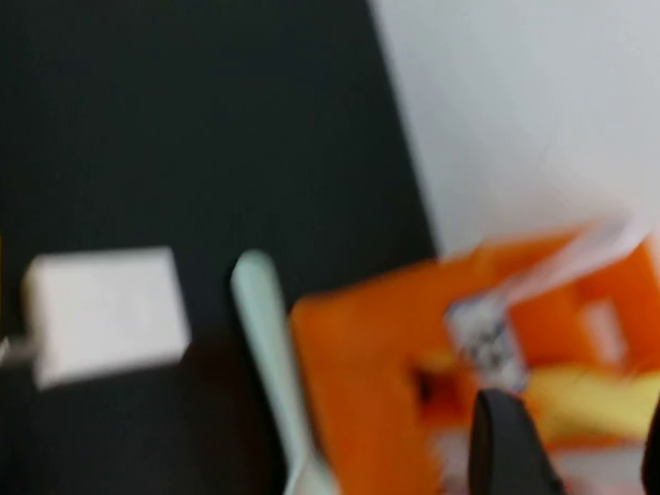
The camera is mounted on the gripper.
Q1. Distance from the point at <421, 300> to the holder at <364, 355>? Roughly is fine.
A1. 4 cm

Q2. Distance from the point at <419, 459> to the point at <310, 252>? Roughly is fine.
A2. 12 cm

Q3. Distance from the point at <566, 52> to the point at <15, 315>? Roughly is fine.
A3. 29 cm

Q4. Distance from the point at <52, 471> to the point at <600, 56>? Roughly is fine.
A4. 32 cm

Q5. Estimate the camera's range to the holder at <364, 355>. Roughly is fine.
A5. 31 cm

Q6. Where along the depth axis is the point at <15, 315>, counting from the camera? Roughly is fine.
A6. 25 cm

